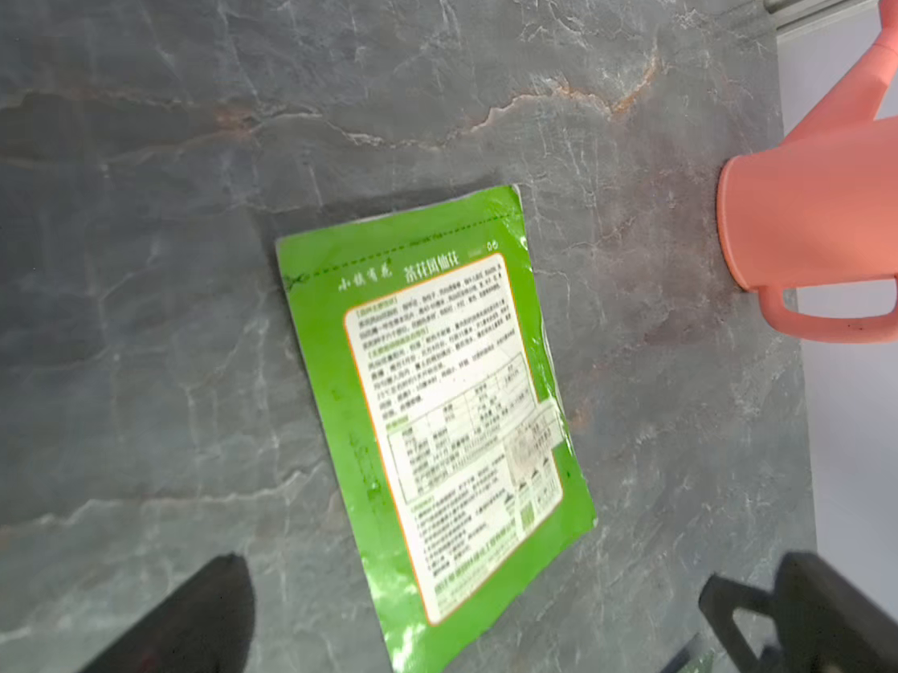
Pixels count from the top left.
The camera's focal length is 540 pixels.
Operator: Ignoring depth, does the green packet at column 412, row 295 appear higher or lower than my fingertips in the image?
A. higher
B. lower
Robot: A
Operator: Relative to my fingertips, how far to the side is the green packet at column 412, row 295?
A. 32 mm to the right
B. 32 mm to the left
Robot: B
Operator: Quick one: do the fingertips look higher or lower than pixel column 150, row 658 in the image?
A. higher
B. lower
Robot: A
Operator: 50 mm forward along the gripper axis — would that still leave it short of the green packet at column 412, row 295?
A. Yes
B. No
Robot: A
